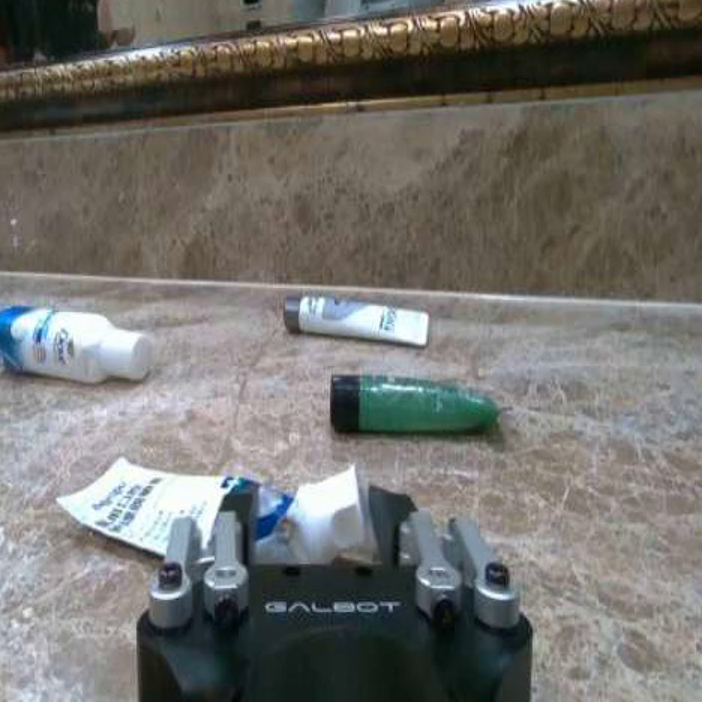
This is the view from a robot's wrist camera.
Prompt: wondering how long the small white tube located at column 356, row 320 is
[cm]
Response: about 11.5 cm

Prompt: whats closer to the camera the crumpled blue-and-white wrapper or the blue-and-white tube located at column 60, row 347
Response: the crumpled blue-and-white wrapper

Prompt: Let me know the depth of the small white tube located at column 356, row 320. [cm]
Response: about 38.2 cm

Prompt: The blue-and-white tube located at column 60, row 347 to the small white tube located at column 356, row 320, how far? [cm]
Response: about 22.5 cm

